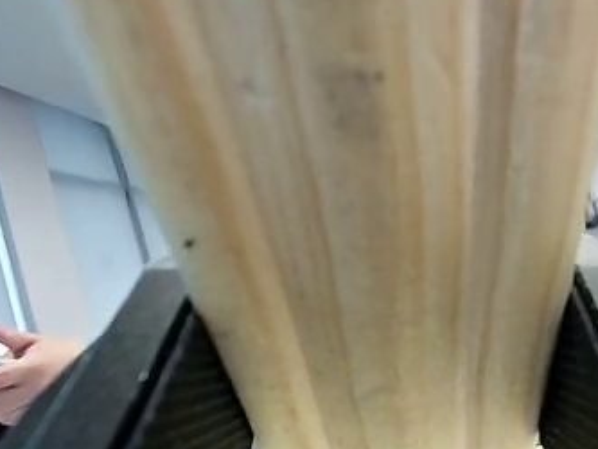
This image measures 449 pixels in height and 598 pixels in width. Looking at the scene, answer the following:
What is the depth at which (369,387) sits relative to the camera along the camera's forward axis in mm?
69

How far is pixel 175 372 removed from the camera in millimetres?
64

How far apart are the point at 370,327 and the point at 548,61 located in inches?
1.37

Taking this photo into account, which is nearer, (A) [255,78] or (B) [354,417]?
(A) [255,78]

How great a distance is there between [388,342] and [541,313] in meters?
0.019

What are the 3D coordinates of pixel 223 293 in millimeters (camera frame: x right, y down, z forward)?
(-8, 8, 64)

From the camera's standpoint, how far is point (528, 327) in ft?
0.211

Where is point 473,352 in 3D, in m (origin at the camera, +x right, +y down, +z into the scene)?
(0.021, 0.016, 0.065)

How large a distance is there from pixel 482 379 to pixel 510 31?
0.043m

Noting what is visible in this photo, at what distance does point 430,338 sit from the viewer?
64 millimetres

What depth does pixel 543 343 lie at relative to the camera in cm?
6.7

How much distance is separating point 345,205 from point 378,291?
11 mm

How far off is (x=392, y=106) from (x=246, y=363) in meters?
0.039

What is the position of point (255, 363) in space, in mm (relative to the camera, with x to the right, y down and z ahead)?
(-5, 17, 70)

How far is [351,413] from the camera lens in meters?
0.073

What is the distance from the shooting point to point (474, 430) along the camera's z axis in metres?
0.074

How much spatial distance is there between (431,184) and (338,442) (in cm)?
4.2

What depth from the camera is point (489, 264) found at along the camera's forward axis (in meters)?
0.058

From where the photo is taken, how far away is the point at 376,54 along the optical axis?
0.047 m
